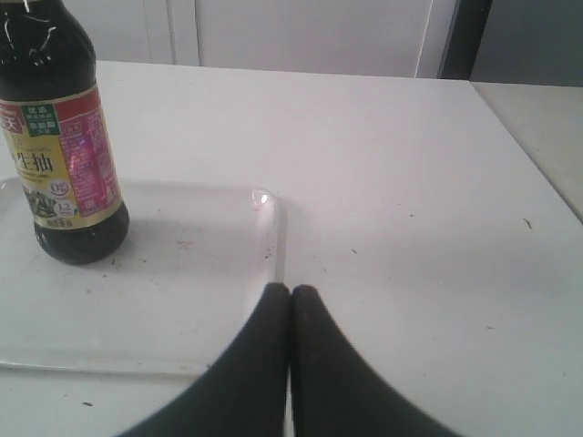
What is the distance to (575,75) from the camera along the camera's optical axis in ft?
3.01

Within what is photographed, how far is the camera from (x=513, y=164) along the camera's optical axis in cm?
49.7

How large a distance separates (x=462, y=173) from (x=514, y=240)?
10.9 cm

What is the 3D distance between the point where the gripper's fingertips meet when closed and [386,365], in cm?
19.2

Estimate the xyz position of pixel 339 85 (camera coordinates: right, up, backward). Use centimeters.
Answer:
(7.5, 17.0, -67.8)

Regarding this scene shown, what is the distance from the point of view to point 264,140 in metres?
0.53

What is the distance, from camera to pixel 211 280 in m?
0.34

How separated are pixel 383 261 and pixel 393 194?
3.93 inches

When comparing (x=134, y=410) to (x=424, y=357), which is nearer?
(x=134, y=410)

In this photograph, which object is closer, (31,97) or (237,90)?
(31,97)

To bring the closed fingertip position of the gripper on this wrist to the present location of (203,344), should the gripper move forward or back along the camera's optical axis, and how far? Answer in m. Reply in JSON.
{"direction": "forward", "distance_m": 0.175}

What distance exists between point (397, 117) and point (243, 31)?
23.63 inches

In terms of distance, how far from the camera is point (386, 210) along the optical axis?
0.42m

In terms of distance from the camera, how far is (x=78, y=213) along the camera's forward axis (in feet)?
1.06

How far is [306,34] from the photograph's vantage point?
1.05 metres

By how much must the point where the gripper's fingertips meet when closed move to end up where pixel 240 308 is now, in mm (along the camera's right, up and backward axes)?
(-34, -47, -201)

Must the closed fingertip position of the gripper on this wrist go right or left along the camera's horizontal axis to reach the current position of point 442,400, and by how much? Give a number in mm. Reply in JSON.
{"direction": "right", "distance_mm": 91}

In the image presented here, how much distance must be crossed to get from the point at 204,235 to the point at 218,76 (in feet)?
1.26

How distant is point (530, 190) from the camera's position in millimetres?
454

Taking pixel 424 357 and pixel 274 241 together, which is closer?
pixel 424 357

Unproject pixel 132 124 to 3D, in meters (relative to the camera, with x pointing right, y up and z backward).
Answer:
(-0.193, 0.090, -0.554)

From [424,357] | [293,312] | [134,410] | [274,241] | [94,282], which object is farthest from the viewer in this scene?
[274,241]

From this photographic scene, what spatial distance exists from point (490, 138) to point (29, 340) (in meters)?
0.51

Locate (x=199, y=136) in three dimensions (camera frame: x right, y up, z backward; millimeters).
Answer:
(-106, 73, -534)

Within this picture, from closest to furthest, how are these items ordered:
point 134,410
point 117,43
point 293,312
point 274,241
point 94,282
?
point 293,312
point 134,410
point 94,282
point 274,241
point 117,43

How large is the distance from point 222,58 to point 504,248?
2.884ft

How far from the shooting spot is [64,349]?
0.29m
